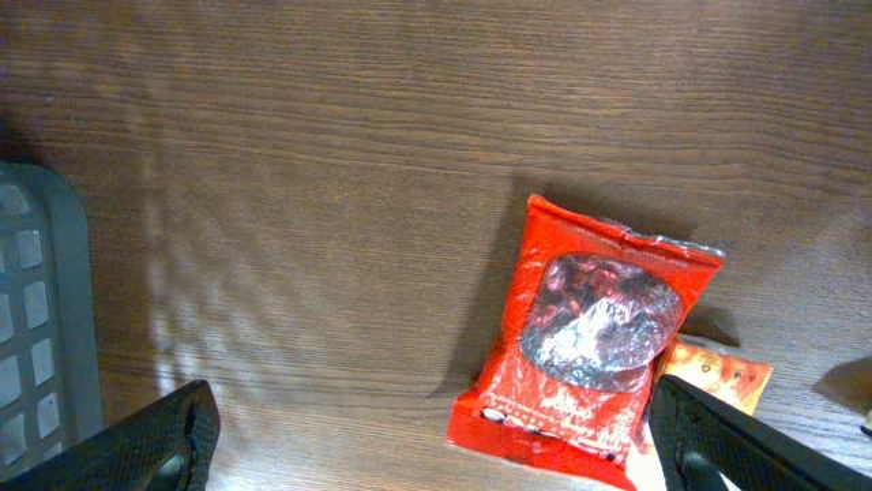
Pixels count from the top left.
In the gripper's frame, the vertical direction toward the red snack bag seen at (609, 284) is down.
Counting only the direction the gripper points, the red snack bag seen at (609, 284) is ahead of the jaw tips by 0.142 meters.
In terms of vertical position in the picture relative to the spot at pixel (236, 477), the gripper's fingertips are further up.
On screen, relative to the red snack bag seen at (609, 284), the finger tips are lower.
